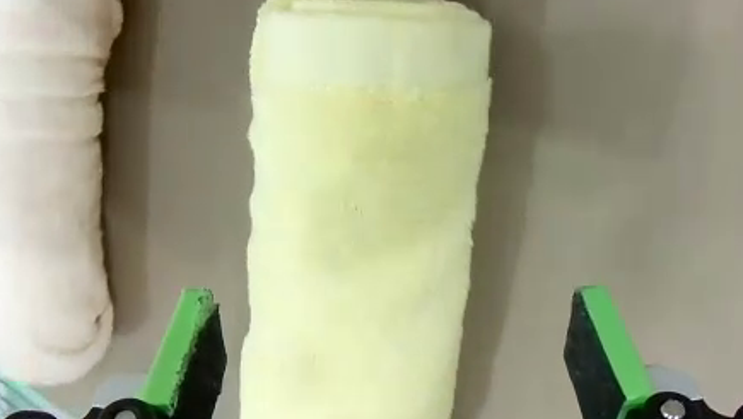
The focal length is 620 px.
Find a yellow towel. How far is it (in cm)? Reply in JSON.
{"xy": [362, 255], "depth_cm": 18.2}
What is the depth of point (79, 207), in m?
0.260
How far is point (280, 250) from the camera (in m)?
0.182
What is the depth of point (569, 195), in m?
0.221
